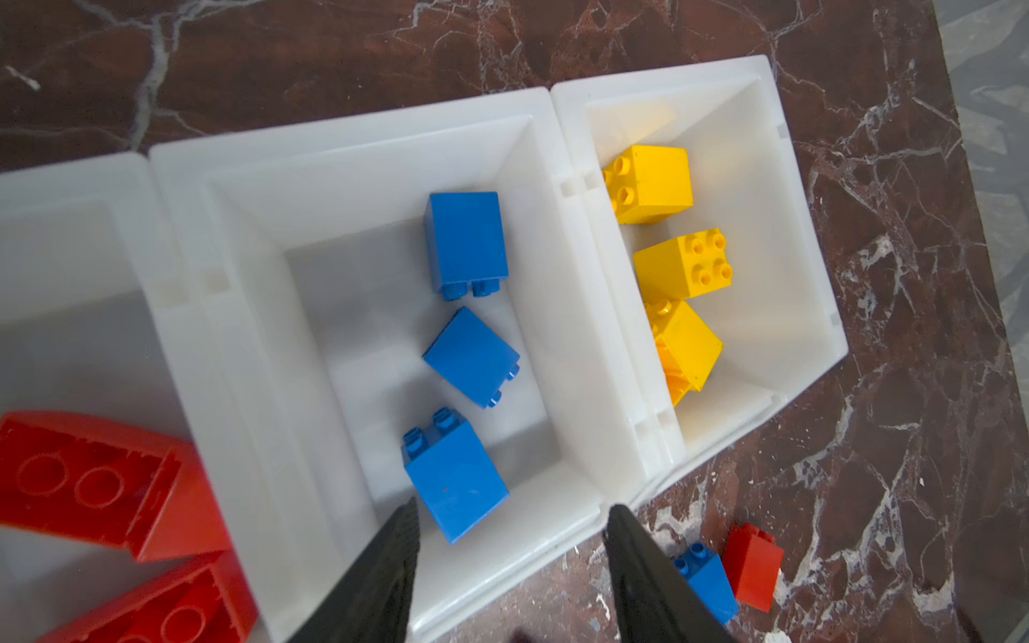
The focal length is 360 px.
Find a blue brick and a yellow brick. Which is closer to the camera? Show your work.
Blue brick: at (469, 356), depth ≈ 17.6 cm
Yellow brick: at (648, 175), depth ≈ 19.8 cm
Compare the depths: 17.6 < 19.8
Closer: blue brick
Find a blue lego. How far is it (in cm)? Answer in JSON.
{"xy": [448, 463], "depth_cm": 15.3}
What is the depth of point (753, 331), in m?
0.209
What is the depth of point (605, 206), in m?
0.134
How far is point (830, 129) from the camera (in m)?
0.309
